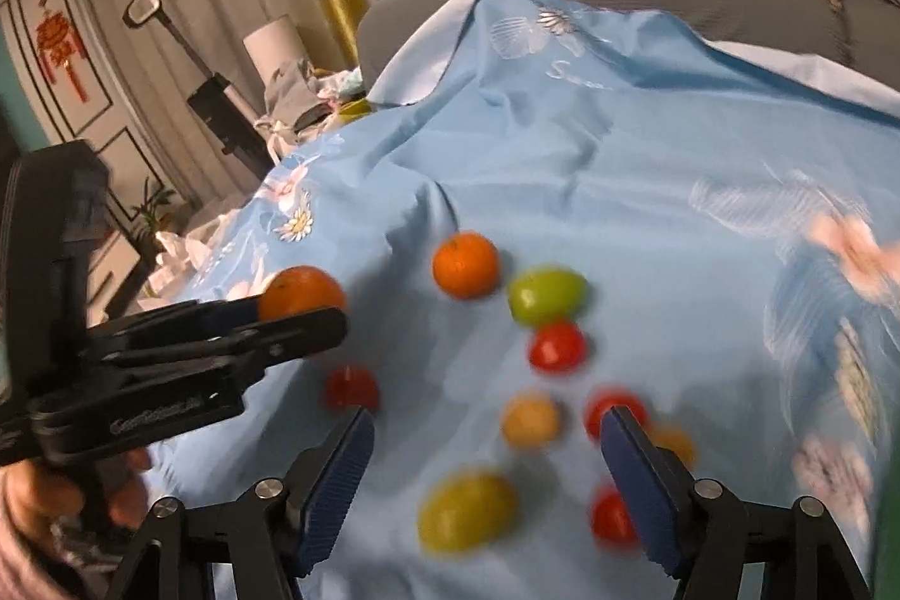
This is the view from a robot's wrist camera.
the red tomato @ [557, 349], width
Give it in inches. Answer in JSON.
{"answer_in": 1.1}

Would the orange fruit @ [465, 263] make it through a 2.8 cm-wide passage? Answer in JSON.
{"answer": false}

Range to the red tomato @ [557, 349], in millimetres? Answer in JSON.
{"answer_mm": 183}

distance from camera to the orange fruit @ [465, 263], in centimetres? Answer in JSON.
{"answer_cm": 22.5}

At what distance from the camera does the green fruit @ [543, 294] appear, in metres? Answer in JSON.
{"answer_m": 0.198}

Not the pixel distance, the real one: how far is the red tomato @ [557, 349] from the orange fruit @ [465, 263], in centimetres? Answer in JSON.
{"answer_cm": 7.7}

